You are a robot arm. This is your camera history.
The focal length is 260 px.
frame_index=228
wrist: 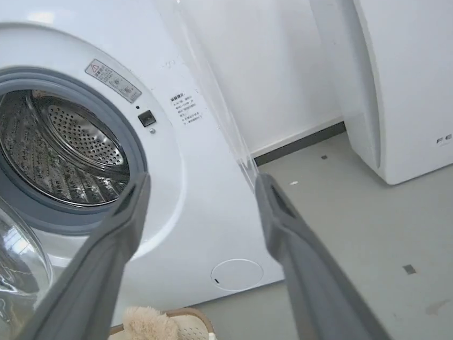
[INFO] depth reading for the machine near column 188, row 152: 16.8 inches
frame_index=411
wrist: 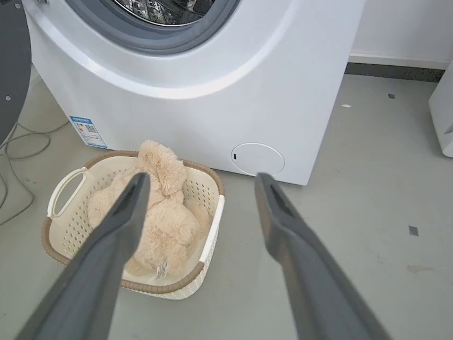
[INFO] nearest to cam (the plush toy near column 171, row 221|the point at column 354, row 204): The plush toy near column 171, row 221
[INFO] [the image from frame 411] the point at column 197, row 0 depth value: 28.5 inches
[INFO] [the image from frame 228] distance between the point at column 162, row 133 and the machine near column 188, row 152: 2.1 inches
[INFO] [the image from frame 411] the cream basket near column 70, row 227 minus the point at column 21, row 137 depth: -13.7 inches
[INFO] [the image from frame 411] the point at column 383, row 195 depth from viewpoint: 24.4 inches
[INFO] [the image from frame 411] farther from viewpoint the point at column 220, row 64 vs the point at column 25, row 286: The point at column 25, row 286
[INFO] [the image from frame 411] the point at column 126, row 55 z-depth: 18.4 inches
